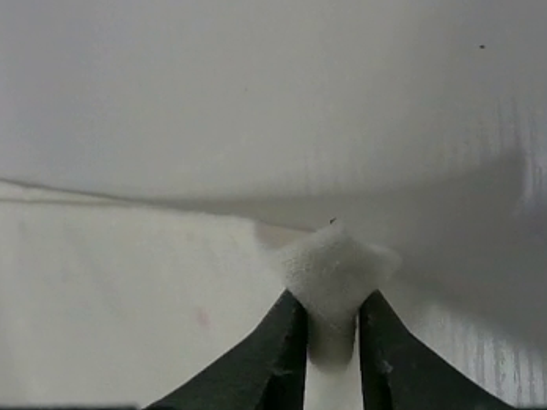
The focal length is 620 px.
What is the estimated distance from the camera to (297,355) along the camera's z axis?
121mm

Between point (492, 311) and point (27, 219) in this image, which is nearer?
point (492, 311)

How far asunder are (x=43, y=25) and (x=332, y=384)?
17.6cm

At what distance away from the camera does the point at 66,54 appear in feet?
0.787

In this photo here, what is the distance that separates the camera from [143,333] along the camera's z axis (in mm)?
246

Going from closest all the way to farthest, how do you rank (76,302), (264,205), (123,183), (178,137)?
(264,205) < (178,137) < (123,183) < (76,302)

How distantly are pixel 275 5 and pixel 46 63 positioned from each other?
0.413 ft

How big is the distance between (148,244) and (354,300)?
0.112m

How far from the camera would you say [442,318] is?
0.147 m

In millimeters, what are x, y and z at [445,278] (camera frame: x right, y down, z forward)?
(42, 18, 145)

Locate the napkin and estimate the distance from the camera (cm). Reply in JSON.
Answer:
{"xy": [60, 274], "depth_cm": 28.3}

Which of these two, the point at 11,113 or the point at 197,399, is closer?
the point at 197,399

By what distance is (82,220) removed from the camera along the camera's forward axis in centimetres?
25.9

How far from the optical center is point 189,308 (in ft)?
0.725

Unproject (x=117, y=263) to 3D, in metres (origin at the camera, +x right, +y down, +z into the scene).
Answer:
(-0.060, 0.023, 0.248)

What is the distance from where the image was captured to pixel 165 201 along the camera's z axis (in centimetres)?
21.7

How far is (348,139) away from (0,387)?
0.298 meters

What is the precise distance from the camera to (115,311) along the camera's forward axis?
257 mm
